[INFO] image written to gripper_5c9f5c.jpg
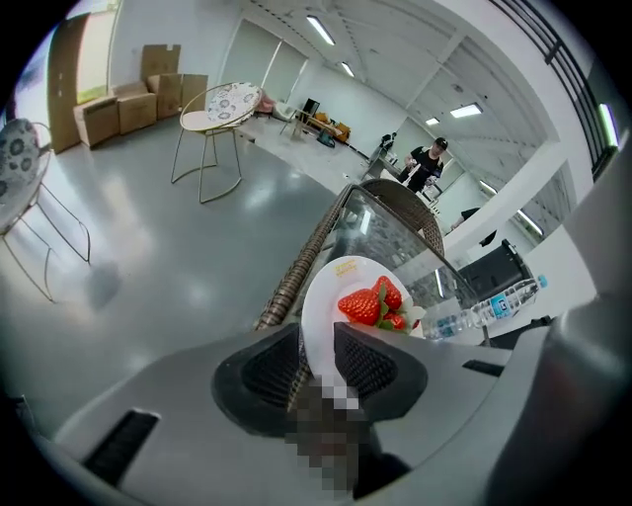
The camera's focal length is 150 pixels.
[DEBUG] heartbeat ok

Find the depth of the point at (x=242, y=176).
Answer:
1.121 metres
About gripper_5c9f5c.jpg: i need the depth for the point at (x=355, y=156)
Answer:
4.312 metres
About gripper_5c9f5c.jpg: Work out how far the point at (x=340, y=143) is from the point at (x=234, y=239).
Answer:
5.497 metres
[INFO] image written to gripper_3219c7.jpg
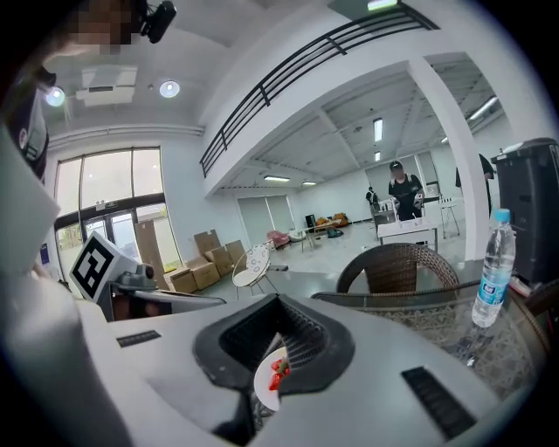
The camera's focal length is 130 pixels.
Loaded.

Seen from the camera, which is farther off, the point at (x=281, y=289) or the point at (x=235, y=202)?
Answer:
The point at (x=235, y=202)
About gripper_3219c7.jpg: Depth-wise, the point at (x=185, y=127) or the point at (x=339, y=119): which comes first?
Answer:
The point at (x=339, y=119)
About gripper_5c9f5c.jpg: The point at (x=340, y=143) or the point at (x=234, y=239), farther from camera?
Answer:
The point at (x=340, y=143)
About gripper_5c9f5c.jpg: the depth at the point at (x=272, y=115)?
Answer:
3.401 metres
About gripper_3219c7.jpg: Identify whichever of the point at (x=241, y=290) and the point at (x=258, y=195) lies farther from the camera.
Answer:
The point at (x=258, y=195)
